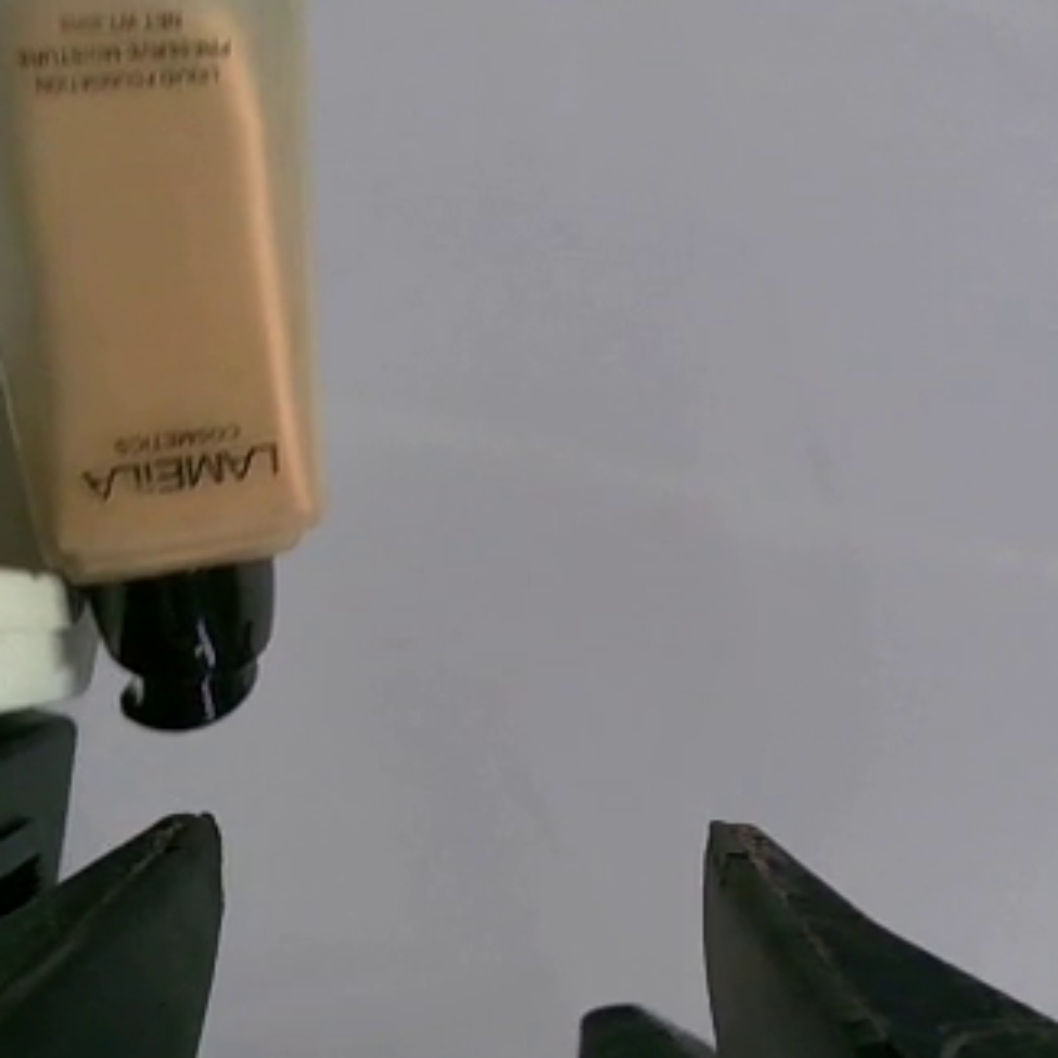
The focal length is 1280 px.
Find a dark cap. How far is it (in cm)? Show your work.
Location: (190, 633)
Endpoints: (119, 661), (267, 639)
Size in pixels = √((267 − 119)² + (661 − 639)²) = 150 px
Real size ≈ 1.9 cm
Distance from the camera = focal length × real size ÷ size in pixels = 1280 × 1.9 ÷ 150 = 16.2 cm
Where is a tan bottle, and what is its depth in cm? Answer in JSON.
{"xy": [118, 53], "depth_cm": 11.5}
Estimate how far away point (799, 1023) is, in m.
0.10
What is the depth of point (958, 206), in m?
0.46
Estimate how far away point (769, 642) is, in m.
0.49
